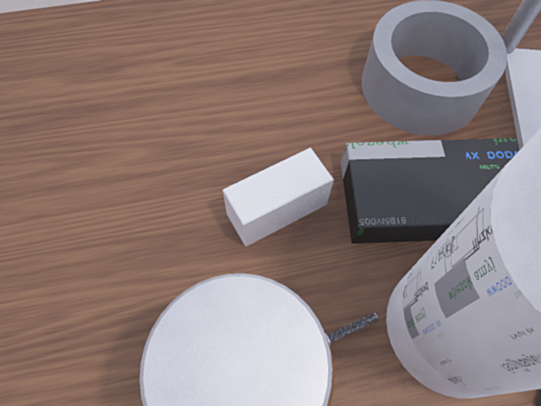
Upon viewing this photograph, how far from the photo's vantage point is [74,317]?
29.6 centimetres

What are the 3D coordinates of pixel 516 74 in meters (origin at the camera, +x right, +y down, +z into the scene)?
(0.216, -0.114, 0.389)

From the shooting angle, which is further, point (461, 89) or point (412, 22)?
point (412, 22)

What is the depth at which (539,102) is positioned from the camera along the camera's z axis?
375 millimetres

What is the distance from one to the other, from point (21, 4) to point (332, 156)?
1.469 ft

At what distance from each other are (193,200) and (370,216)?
0.435ft

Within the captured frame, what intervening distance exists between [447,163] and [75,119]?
0.978ft

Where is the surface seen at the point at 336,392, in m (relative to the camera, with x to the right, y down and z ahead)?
(0.041, 0.119, 0.276)

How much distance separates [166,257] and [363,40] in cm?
26.9

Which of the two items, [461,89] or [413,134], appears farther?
[413,134]

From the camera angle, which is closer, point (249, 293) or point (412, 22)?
point (249, 293)

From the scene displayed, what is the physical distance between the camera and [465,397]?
0.272m

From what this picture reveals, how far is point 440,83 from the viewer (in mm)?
329

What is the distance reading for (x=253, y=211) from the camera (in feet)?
0.948

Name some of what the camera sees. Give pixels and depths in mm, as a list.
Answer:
- bolt (352, 327): 287 mm
- box (416, 184): 310 mm

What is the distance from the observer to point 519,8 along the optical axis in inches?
14.44

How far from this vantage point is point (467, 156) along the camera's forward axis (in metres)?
0.321

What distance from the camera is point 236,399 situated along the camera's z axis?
0.182 metres
